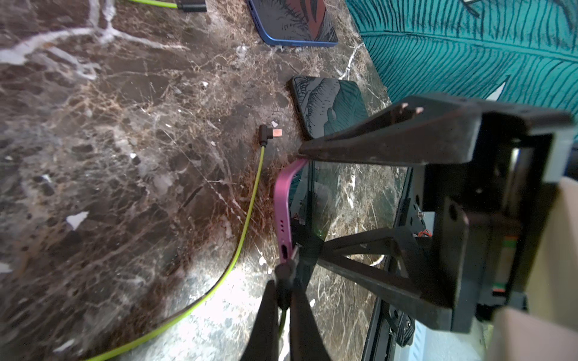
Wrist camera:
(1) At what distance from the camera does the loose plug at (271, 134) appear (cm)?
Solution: about 17.7cm
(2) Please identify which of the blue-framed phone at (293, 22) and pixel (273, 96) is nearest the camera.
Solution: pixel (273, 96)
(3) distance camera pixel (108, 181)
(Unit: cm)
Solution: about 10.9cm
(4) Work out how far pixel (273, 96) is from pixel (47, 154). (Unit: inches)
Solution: about 6.4in
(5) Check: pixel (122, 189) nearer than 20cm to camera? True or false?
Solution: true
